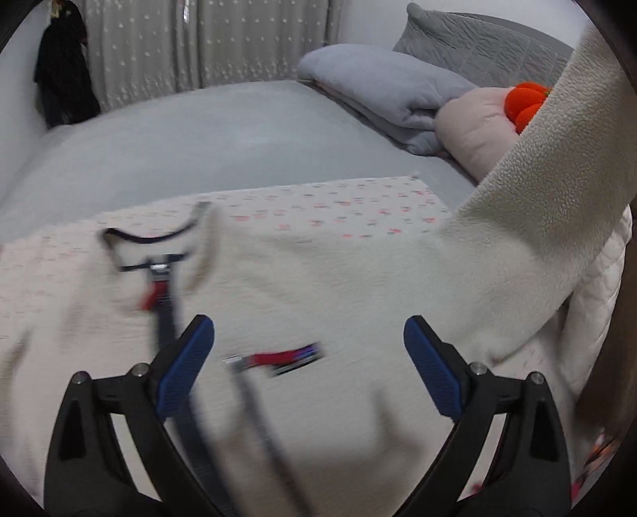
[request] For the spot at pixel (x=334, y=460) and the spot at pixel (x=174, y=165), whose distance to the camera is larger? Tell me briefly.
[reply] Probably the spot at pixel (x=174, y=165).
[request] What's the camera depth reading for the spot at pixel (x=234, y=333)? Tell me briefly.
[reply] Close to 20.5 cm.
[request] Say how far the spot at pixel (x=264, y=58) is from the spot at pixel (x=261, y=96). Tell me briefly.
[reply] Around 123.2 cm, point to point.
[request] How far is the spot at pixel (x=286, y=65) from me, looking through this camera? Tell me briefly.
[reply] Roughly 159.8 cm from the viewpoint.
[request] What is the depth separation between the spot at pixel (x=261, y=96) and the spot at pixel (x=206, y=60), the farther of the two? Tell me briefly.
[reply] By about 53.6 cm.
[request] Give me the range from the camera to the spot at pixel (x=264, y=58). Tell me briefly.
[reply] Maybe 148.9 cm.
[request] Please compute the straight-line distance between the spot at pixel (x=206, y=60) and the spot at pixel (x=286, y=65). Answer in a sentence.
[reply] I'd say 67.0 cm.
